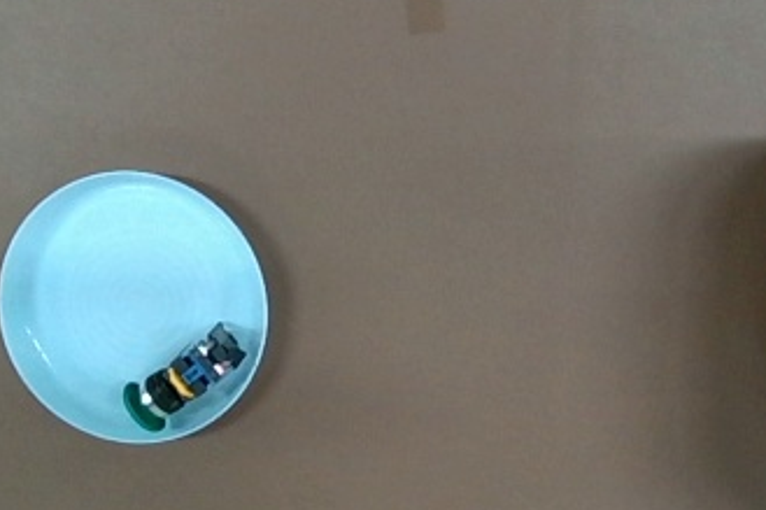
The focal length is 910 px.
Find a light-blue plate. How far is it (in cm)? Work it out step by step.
Position in the image: (124, 266)
Edge pixels: (132, 173), (132, 443)
Size in pixels = 443 − 173 = 270 px
True size ≈ 18.1 cm
Distance from the camera = focal length × true size / size in pixels = 910 × 18.1 / 270 = 61.0 cm
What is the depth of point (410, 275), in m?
0.60
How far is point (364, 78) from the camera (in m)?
0.59
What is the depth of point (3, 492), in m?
0.64
